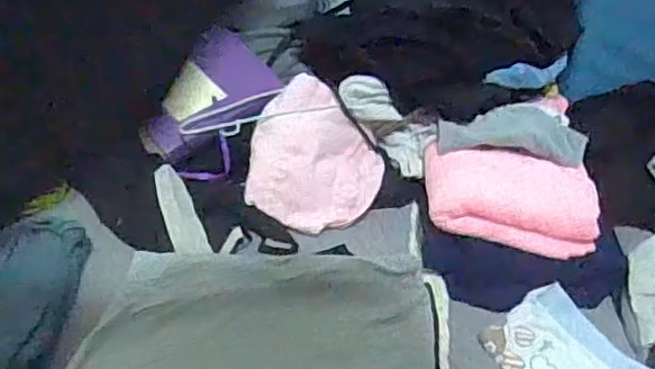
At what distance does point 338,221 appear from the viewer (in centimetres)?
80.4

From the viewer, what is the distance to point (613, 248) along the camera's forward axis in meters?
0.787

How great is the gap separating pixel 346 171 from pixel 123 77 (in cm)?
28.6

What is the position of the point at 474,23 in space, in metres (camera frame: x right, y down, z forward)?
(0.176, -0.191, 0.864)

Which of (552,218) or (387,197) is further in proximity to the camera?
(387,197)

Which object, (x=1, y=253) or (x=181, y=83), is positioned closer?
(x=1, y=253)

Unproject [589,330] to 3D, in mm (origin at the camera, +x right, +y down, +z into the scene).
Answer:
(269, 150, 701)

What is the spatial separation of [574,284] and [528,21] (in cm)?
33.3

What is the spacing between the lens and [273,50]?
3.108 ft

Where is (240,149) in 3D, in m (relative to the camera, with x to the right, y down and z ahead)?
(-0.105, -0.042, 0.832)

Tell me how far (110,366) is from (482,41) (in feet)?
1.886

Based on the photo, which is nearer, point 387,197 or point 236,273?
point 236,273

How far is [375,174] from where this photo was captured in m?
0.840

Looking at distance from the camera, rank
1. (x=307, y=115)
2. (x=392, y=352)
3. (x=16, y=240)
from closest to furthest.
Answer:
(x=392, y=352), (x=16, y=240), (x=307, y=115)

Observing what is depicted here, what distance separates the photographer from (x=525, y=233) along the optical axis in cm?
71.9

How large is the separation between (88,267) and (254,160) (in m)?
0.225

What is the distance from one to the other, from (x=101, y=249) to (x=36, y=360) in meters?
0.166

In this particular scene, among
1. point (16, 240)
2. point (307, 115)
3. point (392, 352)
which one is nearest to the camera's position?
point (392, 352)

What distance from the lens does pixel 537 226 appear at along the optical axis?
2.369 feet

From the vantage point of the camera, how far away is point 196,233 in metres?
0.758

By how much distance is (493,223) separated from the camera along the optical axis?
0.718m

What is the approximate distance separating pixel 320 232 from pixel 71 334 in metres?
0.298

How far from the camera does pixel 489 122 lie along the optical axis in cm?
77.9
